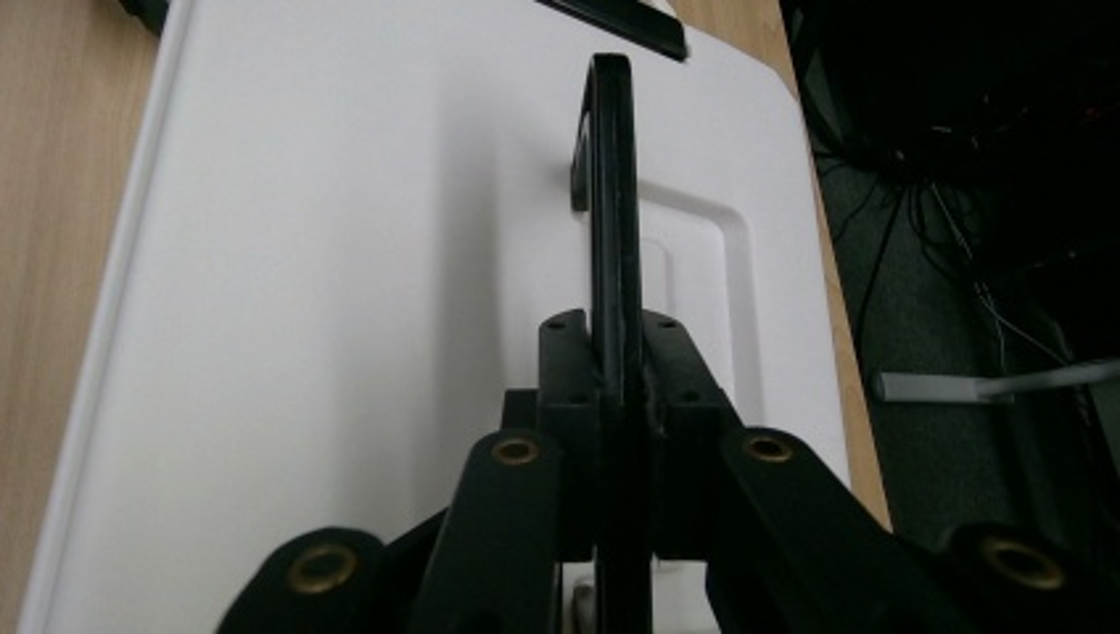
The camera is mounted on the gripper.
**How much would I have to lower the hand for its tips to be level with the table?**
Approximately 222 mm.

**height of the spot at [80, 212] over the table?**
Approximately 0 mm.

